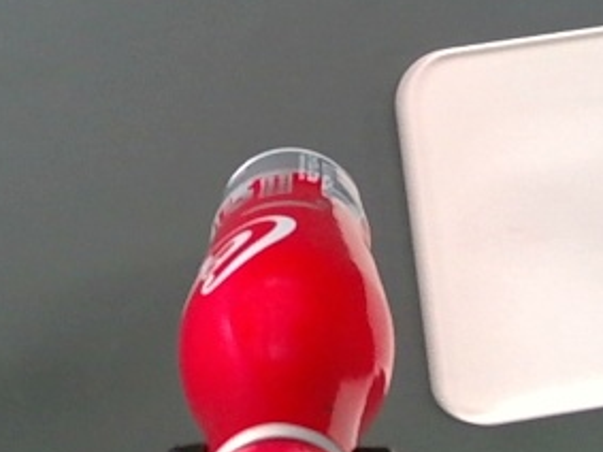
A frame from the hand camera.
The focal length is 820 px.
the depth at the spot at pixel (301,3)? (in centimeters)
52.0 centimeters
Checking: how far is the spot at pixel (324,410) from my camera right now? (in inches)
6.8 inches
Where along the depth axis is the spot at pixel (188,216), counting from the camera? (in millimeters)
552 millimeters
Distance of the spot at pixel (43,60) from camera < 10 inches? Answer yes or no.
No
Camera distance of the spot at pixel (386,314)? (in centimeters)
21.6 centimeters
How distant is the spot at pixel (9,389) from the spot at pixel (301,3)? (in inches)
13.1 inches
